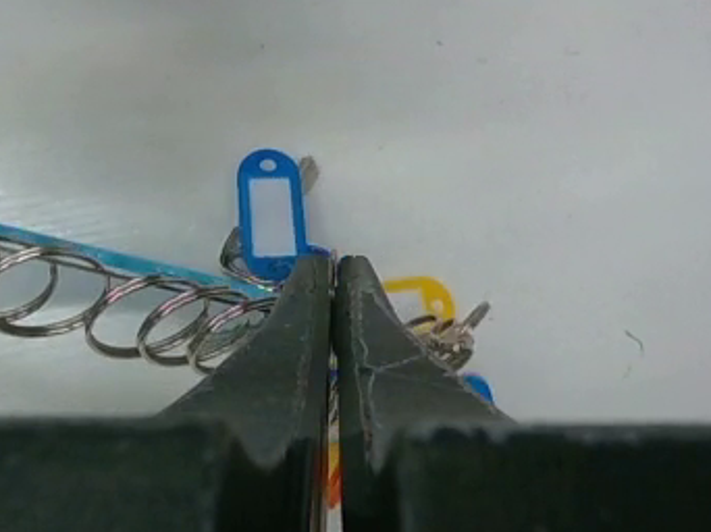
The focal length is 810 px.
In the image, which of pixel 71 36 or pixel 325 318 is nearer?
pixel 325 318

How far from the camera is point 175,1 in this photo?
11.52 inches

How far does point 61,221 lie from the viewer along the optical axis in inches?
10.28

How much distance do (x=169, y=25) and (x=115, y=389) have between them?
13.1 centimetres

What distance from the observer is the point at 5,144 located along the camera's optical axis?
26.2cm

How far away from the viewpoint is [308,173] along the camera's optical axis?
29.0 cm

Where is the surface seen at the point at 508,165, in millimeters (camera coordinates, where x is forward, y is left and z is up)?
(315, -60, 40)

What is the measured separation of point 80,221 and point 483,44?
17.4 centimetres

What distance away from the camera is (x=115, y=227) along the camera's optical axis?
10.45 inches

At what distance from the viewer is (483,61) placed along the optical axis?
0.325m

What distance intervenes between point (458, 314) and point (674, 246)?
102 mm

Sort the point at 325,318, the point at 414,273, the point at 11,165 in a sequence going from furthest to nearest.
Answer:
1. the point at 414,273
2. the point at 11,165
3. the point at 325,318

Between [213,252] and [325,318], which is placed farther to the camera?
[213,252]

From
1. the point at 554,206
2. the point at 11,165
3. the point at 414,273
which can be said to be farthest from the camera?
the point at 554,206

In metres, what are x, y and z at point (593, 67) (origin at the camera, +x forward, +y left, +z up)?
(0.341, -0.102, 0.085)

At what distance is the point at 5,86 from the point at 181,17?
0.067 metres

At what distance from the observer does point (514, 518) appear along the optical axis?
0.033 meters

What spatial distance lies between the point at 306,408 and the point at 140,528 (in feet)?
0.166

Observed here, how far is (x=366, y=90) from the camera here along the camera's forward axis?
0.306 meters

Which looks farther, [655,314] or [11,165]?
[655,314]

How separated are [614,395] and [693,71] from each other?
0.511 feet

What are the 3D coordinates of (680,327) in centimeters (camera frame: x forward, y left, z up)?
(31.8, -12.6, -2.3)

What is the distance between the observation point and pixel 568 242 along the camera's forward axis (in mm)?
314
